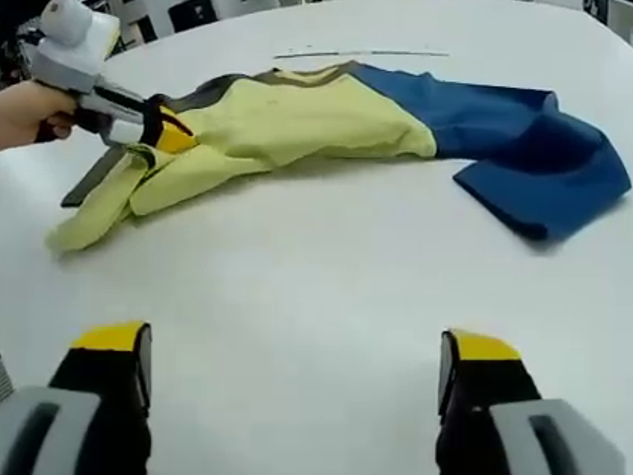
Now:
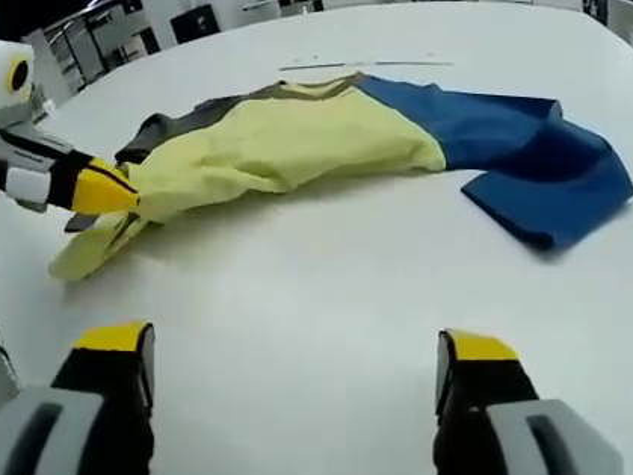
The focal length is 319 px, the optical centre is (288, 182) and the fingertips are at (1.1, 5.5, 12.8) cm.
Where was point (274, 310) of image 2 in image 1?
[267, 293]
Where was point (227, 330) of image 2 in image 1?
[221, 311]
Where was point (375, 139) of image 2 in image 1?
[367, 125]
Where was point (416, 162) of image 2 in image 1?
[406, 148]
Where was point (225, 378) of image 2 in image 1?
[220, 362]
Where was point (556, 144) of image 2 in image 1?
[551, 135]
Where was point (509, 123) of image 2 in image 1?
[505, 114]
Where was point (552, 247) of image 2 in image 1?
[546, 238]
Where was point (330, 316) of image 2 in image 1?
[321, 302]
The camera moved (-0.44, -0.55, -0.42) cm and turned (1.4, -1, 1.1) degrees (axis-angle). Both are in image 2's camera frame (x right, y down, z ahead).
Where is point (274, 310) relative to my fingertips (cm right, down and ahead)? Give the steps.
Same point in image 1: (267, 293)
Lens distortion: small
Corrected for the turn = (267, 293) rotated by (-1.4, 1, -1.1) degrees = (275, 302)
Parallax in y = 302 - 310 = -8 px, too small to triangulate
Depth ≈ 17.4 cm
Right of the camera ≈ -0.8 cm
Down from the camera ≈ 7.4 cm
Offset = (right, down, depth) - fingertips = (-0.8, 7.4, 17.4) - (1.1, 5.5, 12.8) = (-1.9, 1.9, 4.6) cm
Between the fingers? no
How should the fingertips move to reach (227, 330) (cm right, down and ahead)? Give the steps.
Same point in image 1: (221, 311)
Lens distortion: too large to triangulate
Depth ≈ 17.0 cm
Right of the camera ≈ -3.6 cm
Down from the camera ≈ 8.6 cm
Offset = (right, down, depth) - fingertips = (-3.6, 8.6, 17.0) - (1.1, 5.5, 12.8) = (-4.7, 3.1, 4.2) cm
Between the fingers? no
